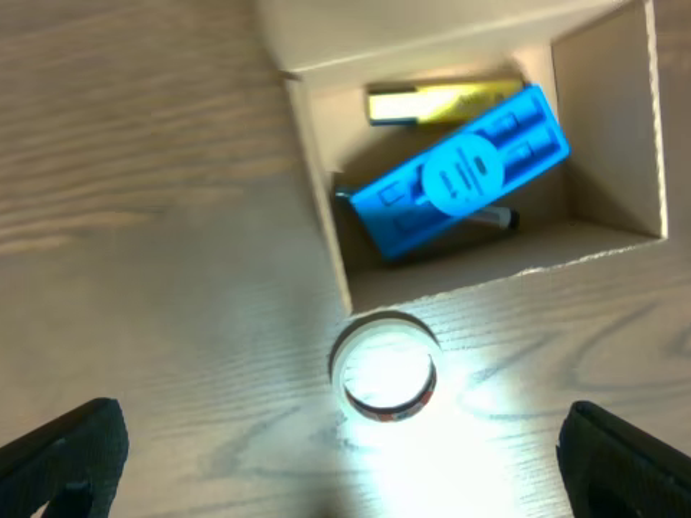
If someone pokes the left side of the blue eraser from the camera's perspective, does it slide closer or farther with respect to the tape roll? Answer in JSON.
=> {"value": "farther"}
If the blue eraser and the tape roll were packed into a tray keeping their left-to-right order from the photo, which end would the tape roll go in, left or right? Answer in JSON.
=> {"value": "left"}
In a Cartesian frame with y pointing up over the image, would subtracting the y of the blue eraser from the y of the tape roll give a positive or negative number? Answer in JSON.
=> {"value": "negative"}
